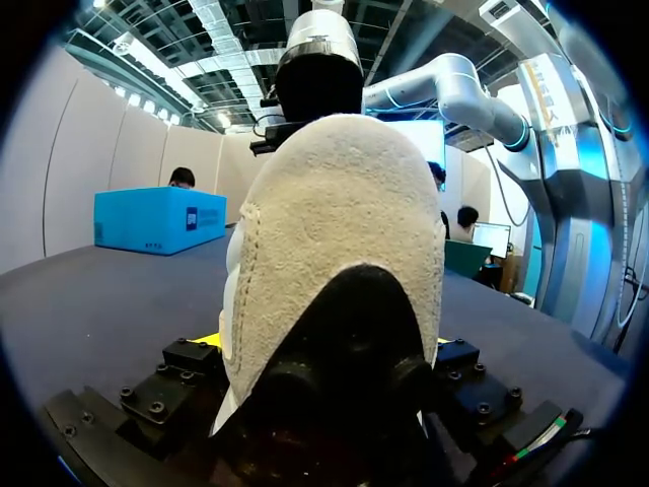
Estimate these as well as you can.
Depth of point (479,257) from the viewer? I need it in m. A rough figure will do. 0.82m
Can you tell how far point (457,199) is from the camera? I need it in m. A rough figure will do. 2.00m
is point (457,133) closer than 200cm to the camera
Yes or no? No
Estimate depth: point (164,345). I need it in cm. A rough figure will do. 11cm
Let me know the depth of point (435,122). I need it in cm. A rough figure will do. 142cm
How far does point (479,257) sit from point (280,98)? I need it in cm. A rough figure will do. 105cm
